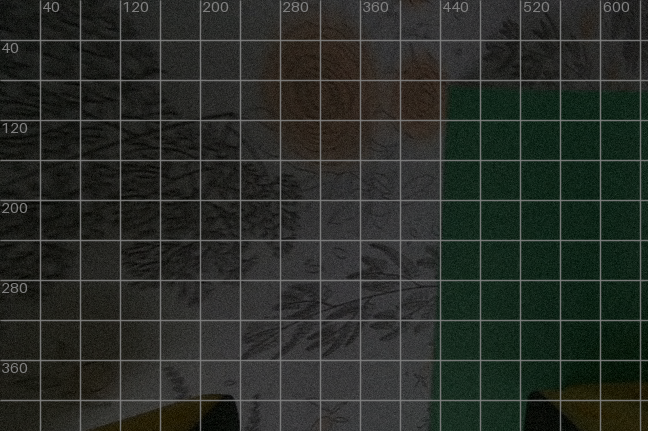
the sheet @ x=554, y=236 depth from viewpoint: 0.166 m.
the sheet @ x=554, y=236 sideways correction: 0.065 m right.
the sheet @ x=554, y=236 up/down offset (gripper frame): 0.003 m up.
